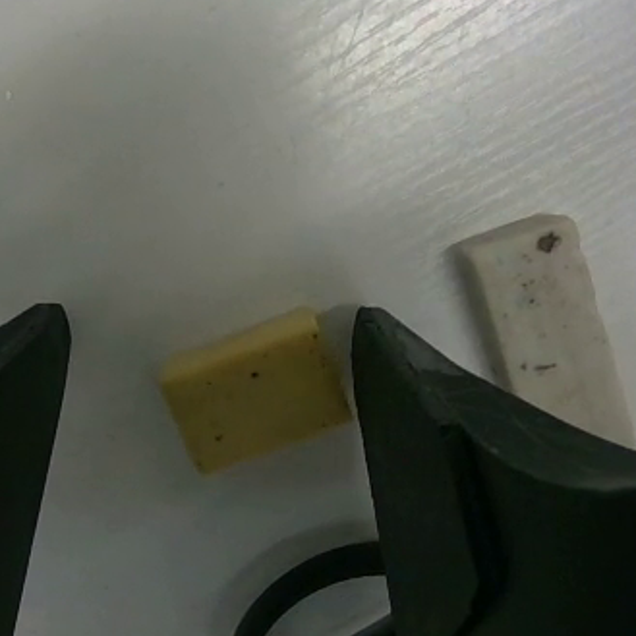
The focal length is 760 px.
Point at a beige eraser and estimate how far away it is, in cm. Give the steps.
Location: (246, 395)
Opposite edges: (176, 421), (333, 362)
Span in the image = √((333 − 176)² + (421 − 362)²) = 168 px
Real span ≈ 3.2 cm
Depth = focal length × real span ÷ span in the image = 760 × 3.2 ÷ 168 = 14.5 cm
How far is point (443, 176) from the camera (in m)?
0.145
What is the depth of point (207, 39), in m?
0.141
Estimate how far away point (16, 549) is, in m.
0.116
